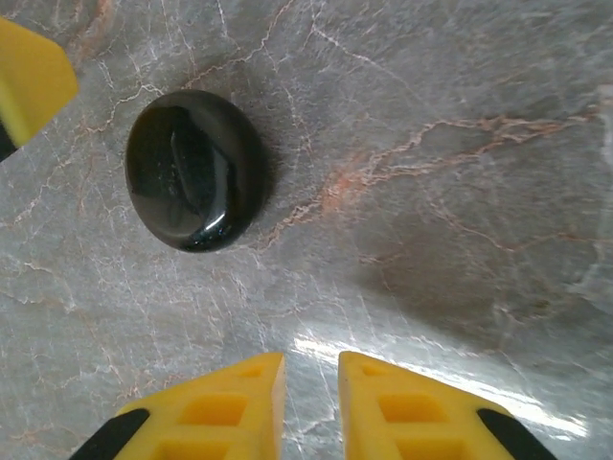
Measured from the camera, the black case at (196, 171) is 10.5 cm away.
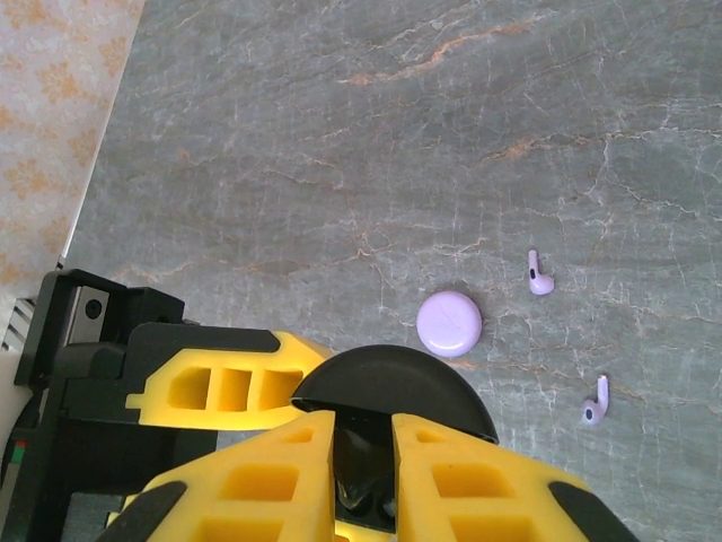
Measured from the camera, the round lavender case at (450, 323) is 32.6 cm away.
